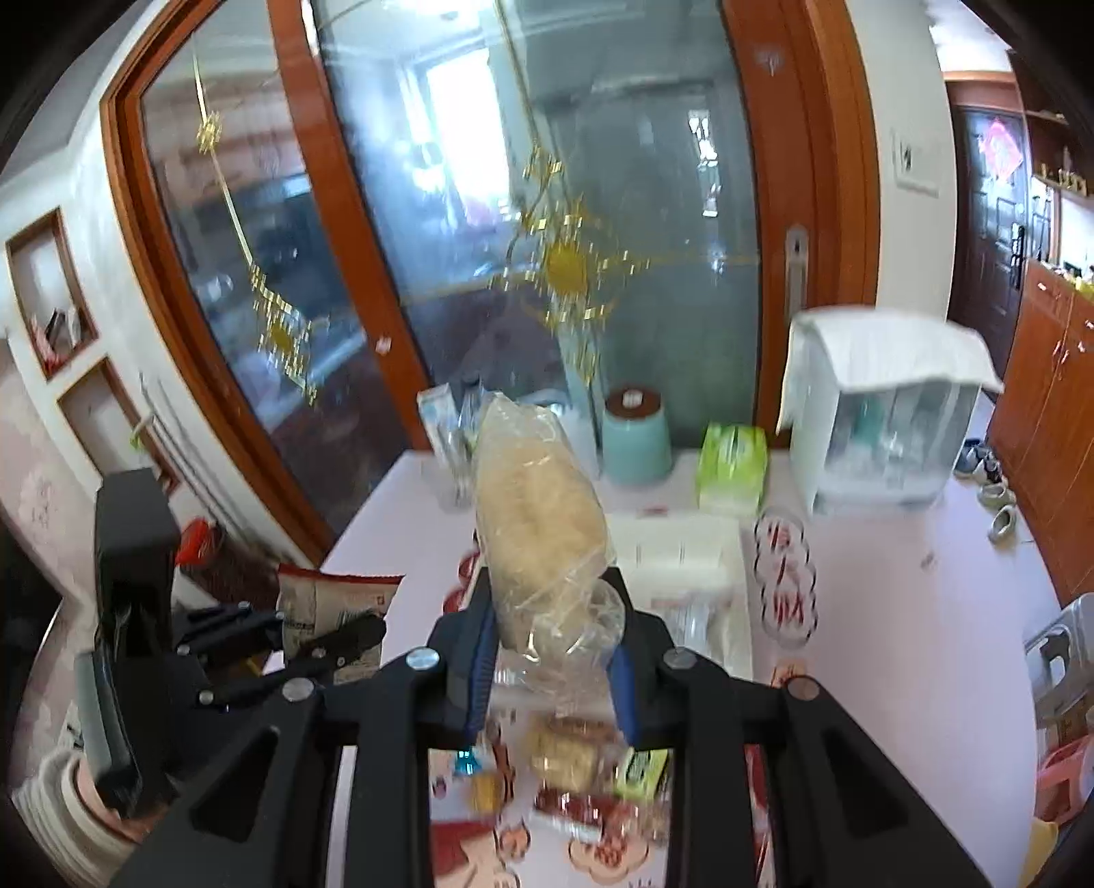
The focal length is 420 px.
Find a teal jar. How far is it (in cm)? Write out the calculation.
Position in the image: (636, 445)
Edge pixels: (633, 387), (638, 486)
Apparent span = √((638 - 633)² + (486 - 387)²) = 99 px
Actual span ≈ 15.3 cm
Distance = focal length · actual span / apparent span = 420 · 15.3 / 99 = 64.9 cm
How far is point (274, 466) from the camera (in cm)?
111.1
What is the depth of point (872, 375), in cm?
34.2
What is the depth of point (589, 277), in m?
0.566
